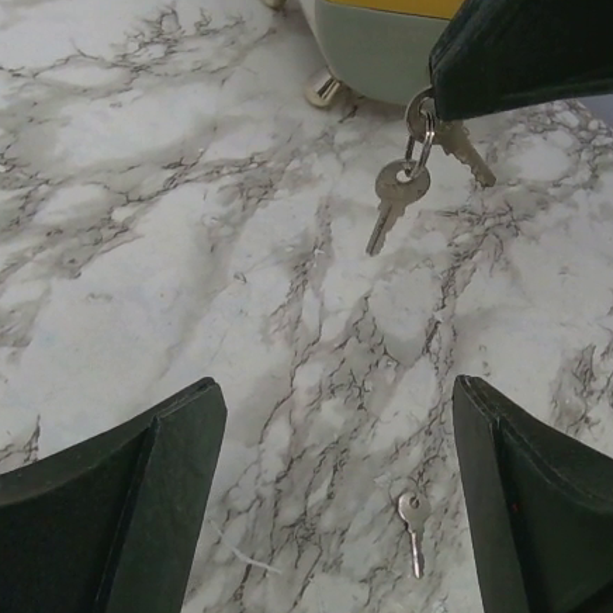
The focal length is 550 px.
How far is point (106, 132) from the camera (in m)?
0.350
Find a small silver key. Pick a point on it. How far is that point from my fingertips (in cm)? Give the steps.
Where the fingertips would meet: at (336, 389), depth ≈ 14.9 cm
Small silver key: at (412, 506), depth ≈ 29.6 cm
Ahead = object depth - fingertip depth = 29.6 - 14.9 = 14.7 cm
Right of the fingertips ≈ 3.4 cm
Down from the fingertips ≈ 8.2 cm
Distance = √(ahead² + right² + down²) = √(14.7² + 3.4² + 8.2²) = 17.2 cm
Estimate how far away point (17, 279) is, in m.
0.283
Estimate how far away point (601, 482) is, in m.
0.078
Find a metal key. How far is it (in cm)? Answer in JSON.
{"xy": [450, 134], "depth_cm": 13.9}
